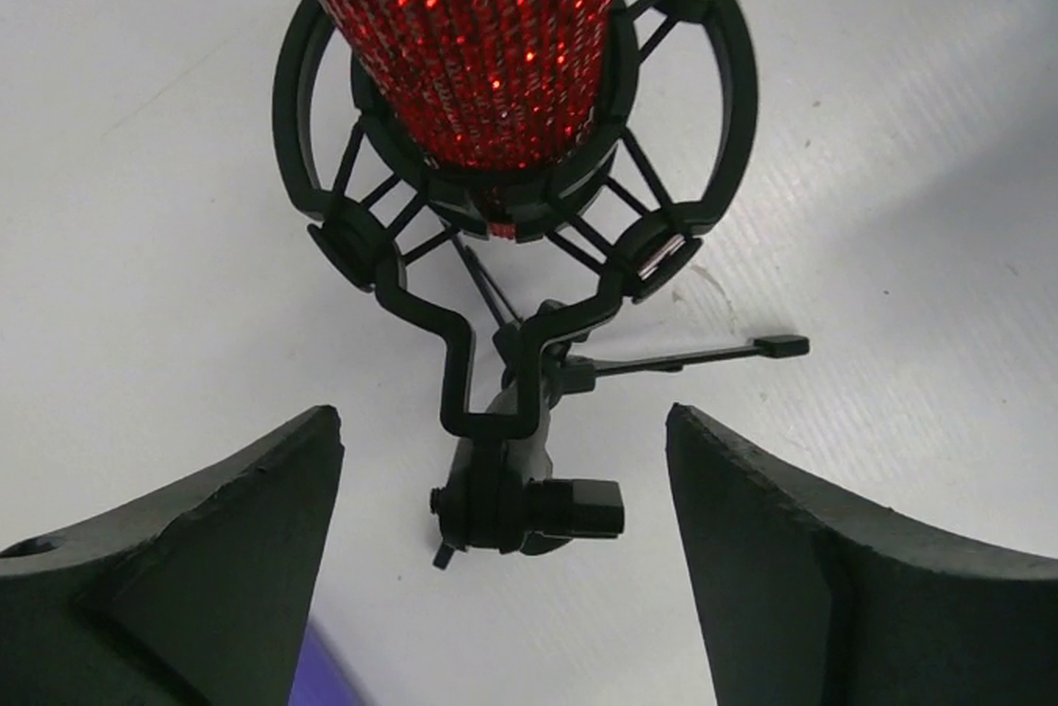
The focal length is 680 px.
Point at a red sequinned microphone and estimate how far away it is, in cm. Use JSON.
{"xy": [498, 49], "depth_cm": 8.3}
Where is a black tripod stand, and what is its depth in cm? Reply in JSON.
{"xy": [507, 509], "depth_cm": 12.5}
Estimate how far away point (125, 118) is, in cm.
32.9
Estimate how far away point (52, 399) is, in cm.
35.6
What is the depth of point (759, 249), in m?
0.299
